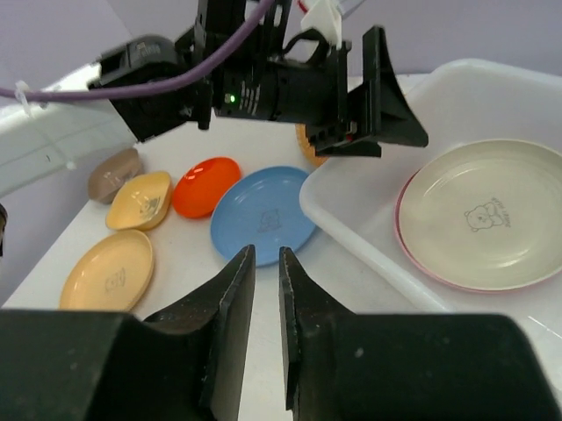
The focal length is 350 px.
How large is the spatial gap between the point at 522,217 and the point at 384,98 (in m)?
0.241

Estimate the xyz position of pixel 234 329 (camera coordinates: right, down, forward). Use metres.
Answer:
(-0.012, 0.029, 0.088)

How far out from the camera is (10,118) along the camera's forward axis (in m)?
0.260

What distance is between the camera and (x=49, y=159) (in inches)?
11.12

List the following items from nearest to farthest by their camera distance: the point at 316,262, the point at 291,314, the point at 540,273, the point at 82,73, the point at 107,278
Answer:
1. the point at 291,314
2. the point at 82,73
3. the point at 540,273
4. the point at 316,262
5. the point at 107,278

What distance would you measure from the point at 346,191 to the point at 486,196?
17.8cm

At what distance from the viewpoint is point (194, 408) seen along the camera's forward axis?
6.1 cm

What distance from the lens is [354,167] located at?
0.447 meters

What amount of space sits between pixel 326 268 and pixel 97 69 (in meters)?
0.359

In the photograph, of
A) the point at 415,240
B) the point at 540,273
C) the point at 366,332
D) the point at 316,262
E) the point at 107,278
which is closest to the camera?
the point at 366,332

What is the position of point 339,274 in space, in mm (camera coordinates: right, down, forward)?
(80, 82, 477)

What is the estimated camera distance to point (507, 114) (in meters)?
0.434

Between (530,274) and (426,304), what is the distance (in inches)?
6.44

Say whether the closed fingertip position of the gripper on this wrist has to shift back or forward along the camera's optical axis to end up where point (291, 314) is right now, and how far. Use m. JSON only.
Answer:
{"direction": "back", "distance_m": 0.072}

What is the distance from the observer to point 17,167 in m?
0.279

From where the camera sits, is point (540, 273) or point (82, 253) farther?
point (82, 253)

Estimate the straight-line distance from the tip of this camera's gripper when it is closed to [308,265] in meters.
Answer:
0.363

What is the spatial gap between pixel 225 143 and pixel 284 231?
0.312m

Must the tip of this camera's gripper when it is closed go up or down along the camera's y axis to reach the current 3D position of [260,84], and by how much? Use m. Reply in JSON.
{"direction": "up", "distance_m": 0.129}

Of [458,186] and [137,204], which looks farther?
[137,204]

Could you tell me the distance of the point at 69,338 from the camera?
0.032m

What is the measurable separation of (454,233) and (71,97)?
0.436 m

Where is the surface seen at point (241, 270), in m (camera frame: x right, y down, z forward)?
(-0.013, 0.018, 0.111)

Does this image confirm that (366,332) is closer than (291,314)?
Yes

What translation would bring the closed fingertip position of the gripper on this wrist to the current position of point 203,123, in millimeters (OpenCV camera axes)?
(-60, -95, 141)

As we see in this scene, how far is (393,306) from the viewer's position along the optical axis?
0.424 metres

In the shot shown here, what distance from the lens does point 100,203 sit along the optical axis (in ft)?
2.664
